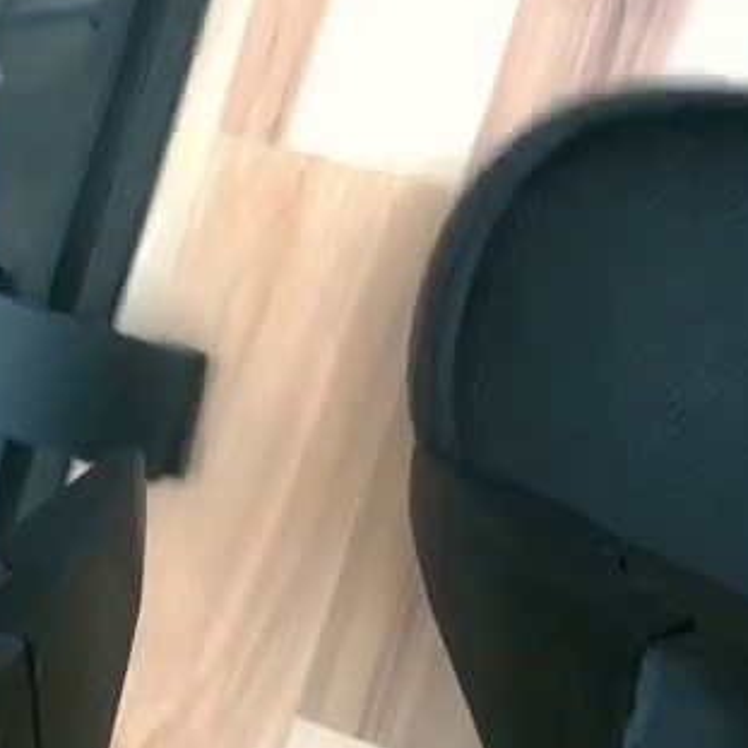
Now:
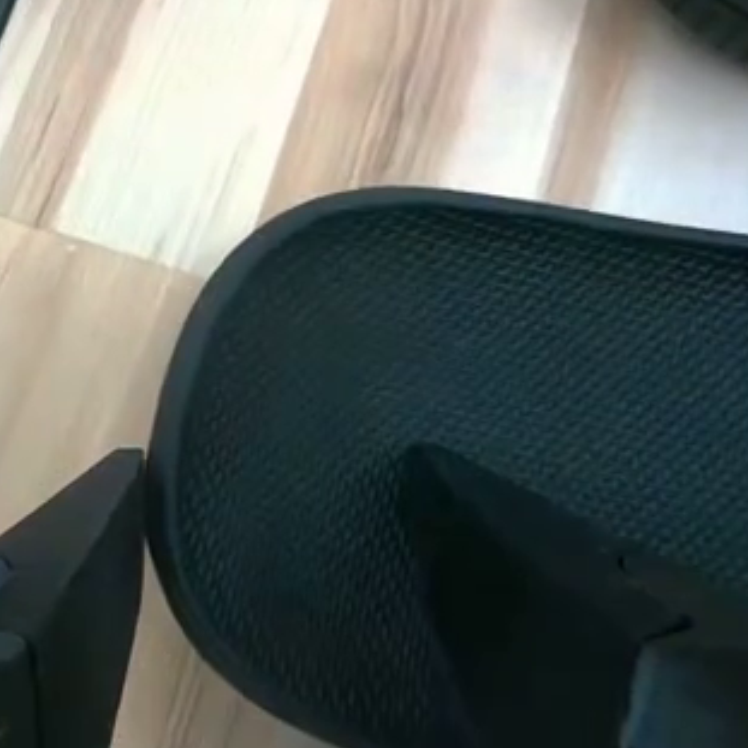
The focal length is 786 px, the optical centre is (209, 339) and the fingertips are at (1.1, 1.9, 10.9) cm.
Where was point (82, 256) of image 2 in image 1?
[315, 169]
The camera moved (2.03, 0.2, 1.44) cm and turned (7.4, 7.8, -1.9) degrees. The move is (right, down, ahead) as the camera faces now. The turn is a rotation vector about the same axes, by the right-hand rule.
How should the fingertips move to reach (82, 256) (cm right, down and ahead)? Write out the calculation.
Same point in image 1: (315, 169)
Lens distortion: small
Corrected for the turn = (315, 169) rotated by (-7.4, -7.8, 1.9) degrees = (210, 276)
Parallax in x = 210 − 82 = 128 px
Pixels from centre = 210 − 209 = 1 px
Depth = (focal length × move right − pixels from centre × move ahead) / parallax = (786 × 2.03 − 1 × 1.44) / 128 = (1595.58 − 1.44) / 128 = 1594.14 / 128 = 12.5 cm
Right of the camera = (x − centre x) × depth / focal length = (82 − 209) × 12.5 / 786 = -2.0 cm
Down from the camera = (y − centre y) × depth / focal length = (256 − 339) × 12.5 / 786 = -1.3 cm
Offset = (right, down, depth) − fingertips = (-2.0, -1.3, 12.5) − (1.1, 1.9, 10.9) = (-3.1, -3.2, 1.6) cm
Between the fingers? no
